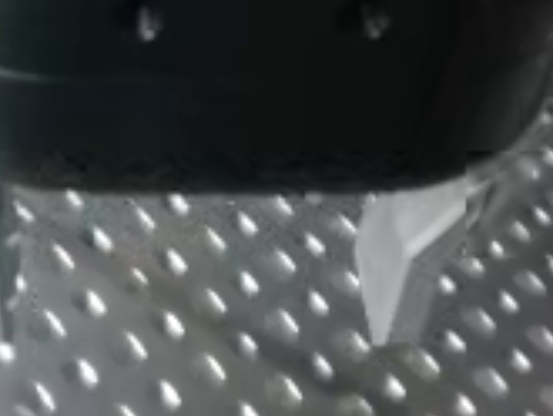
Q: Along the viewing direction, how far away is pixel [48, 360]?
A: 224 mm
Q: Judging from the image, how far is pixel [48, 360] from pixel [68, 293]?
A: 20 mm
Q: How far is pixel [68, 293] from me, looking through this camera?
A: 238 mm
